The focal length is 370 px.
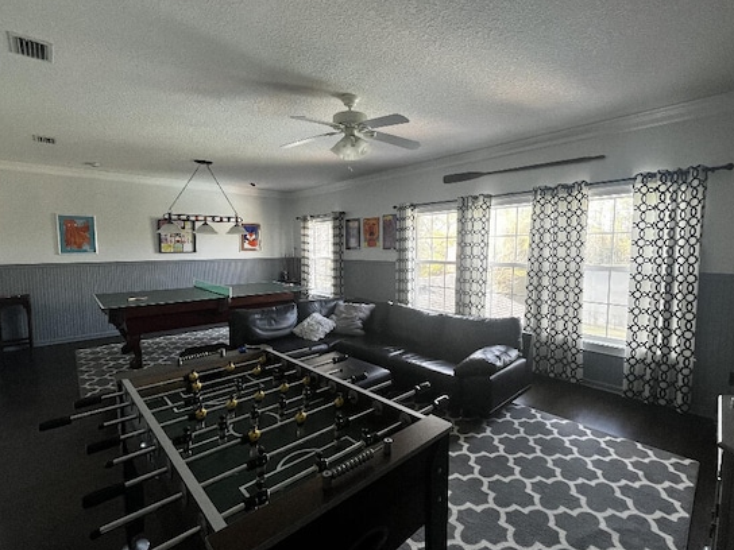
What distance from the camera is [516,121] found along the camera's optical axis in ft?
11.8

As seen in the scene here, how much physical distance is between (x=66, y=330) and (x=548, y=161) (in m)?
6.98

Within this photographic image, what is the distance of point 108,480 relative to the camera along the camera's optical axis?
2.28m

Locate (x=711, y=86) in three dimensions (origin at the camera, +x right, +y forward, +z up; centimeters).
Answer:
(258, 280, 141)

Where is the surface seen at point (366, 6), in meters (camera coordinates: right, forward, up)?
(0.00, 1.86, 1.34)

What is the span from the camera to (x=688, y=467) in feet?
8.01

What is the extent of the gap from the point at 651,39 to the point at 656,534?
2680 mm

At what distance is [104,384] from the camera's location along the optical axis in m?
3.90

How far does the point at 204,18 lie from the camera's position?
6.34 ft

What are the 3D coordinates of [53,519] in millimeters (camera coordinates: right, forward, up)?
(-1696, 2004, -1324)

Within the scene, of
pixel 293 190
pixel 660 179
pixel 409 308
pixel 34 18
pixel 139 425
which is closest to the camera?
pixel 139 425

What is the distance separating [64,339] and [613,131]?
24.7 feet

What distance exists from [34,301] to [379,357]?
5175 mm

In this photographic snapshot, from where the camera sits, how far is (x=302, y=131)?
152 inches

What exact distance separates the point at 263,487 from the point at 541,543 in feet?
5.12

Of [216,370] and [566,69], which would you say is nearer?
[216,370]

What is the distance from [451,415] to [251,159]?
405cm

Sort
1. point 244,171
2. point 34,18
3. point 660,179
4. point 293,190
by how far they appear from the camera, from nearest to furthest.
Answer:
point 34,18
point 660,179
point 244,171
point 293,190

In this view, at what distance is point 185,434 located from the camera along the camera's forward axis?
1354 millimetres

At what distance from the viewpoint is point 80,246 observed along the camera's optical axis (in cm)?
569

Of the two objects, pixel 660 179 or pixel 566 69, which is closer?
pixel 566 69

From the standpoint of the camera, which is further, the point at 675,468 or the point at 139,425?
the point at 675,468

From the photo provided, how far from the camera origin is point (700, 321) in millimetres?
3189
